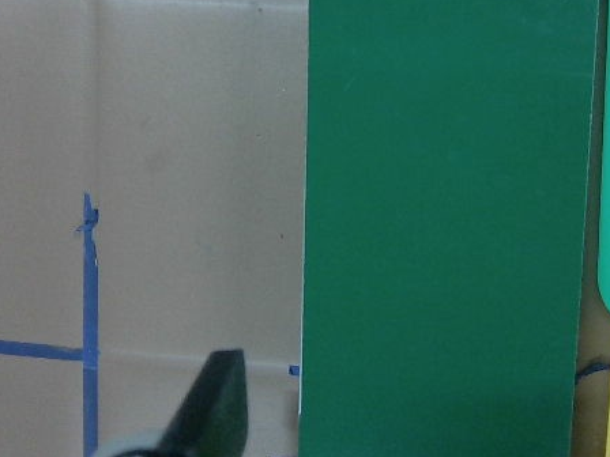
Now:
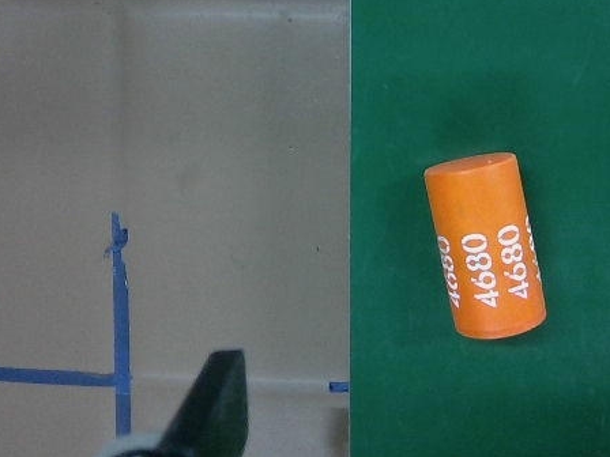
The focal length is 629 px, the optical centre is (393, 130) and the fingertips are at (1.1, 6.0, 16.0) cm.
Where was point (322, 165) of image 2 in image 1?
[288, 155]
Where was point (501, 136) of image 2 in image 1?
[454, 136]
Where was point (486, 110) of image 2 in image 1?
[440, 110]
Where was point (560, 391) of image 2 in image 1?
[505, 384]
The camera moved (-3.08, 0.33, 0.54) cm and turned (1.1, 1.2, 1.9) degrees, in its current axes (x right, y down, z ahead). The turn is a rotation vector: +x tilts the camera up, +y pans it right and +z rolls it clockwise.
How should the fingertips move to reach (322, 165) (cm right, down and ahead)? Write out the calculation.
In image 1: (288, 155)
Lens distortion: small
With the camera's turn undone = (288, 155) rotated by (-1.1, -1.2, -1.9) degrees = (275, 171)
Parallax in x = 275 − 322 = -47 px
Pixels from centre = 275 − 393 = -118 px
Depth = (focal length × move right − pixels from centre × move ahead) / parallax = (629 × (-3.08) − (-118) × 0.54) / (-47) = (-1937.32 − (-63.72)) / (-47) = -1873.6 / (-47) = 39.9 cm
Right of the camera = (x − centre x) × depth / focal length = (322 − 393) × 39.9 / 629 = -4.5 cm
Down from the camera = (y − centre y) × depth / focal length = (165 − 130) × 39.9 / 629 = 2.2 cm
Offset = (right, down, depth) − fingertips = (-4.5, 2.2, 39.9) − (1.1, 6.0, 16.0) = (-5.6, -3.8, 23.9) cm
Would the fingertips close on that exact spot? no
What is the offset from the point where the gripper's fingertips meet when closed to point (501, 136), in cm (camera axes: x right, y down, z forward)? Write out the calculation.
In image 1: (454, 136)
Lens distortion: small
With the camera's turn undone = (454, 136) rotated by (-1.1, -1.2, -1.9) degrees = (441, 146)
Parallax in x = 441 − 501 = -60 px
Pixels from centre = 441 − 393 = 48 px
Depth = (focal length × move right − pixels from centre × move ahead) / parallax = (629 × (-3.08) − 48 × 0.54) / (-60) = (-1937.32 − 25.92) / (-60) = -1963.24 / (-60) = 32.7 cm
Right of the camera = (x − centre x) × depth / focal length = (501 − 393) × 32.7 / 629 = 5.6 cm
Down from the camera = (y − centre y) × depth / focal length = (136 − 130) × 32.7 / 629 = 0.3 cm
Offset = (right, down, depth) − fingertips = (5.6, 0.3, 32.7) − (1.1, 6.0, 16.0) = (4.5, -5.7, 16.7) cm
Would the fingertips close on that exact spot? no
